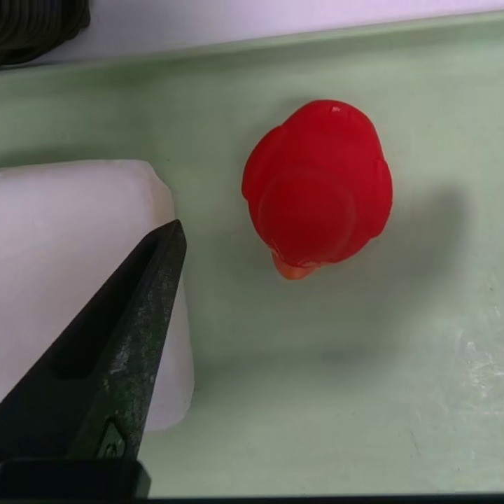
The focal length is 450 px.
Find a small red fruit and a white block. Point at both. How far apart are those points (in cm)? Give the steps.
Small red fruit: at (317, 185), depth ≈ 12.1 cm
White block: at (54, 265), depth ≈ 13.3 cm
Difference across the image ≈ 8.1 cm
Depth difference = 13.3 − 12.1 = 1.2 cm
Total distance = √(difference across the image² + depth difference²) = √(8.1² + 1.2²) = 8.2 cm
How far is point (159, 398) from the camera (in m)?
0.140
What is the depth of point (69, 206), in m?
0.131
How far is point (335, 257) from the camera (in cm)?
12.8
